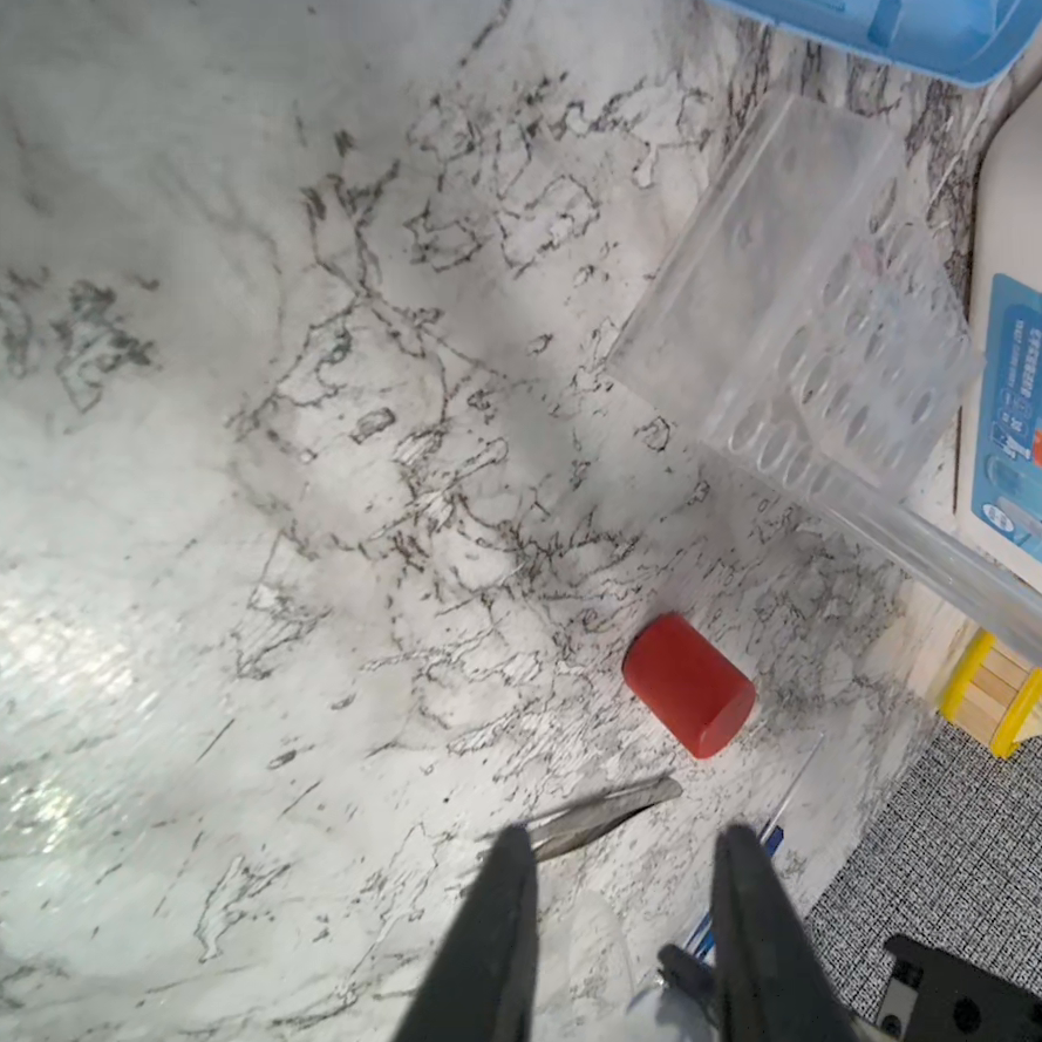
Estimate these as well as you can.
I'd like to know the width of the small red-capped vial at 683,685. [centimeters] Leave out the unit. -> 2.9
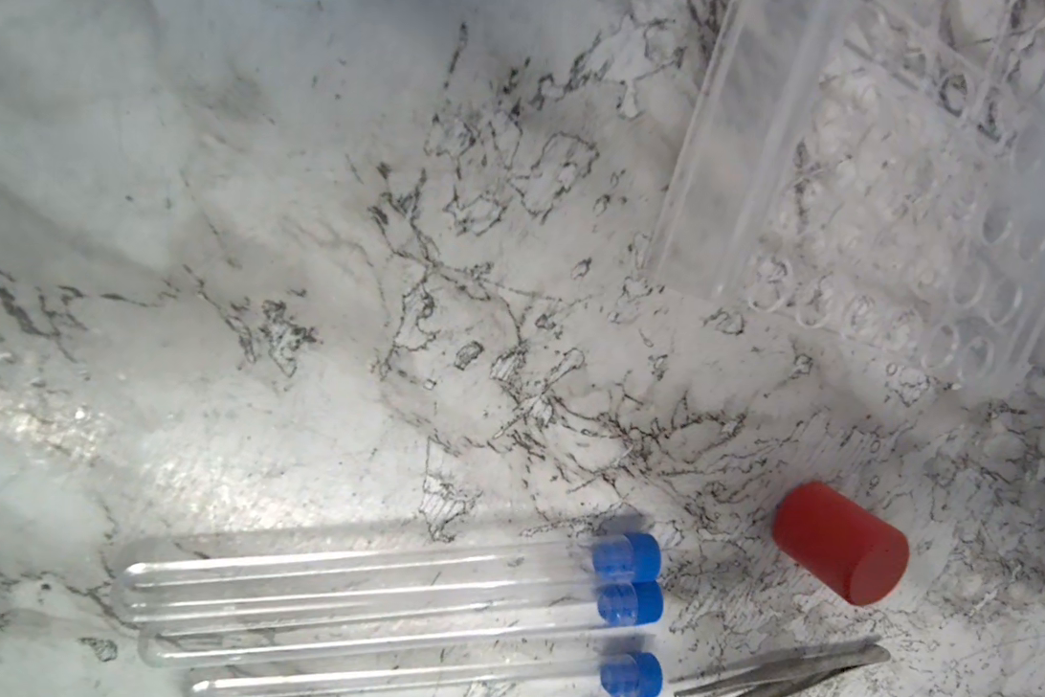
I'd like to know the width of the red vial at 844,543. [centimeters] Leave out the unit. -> 2.8
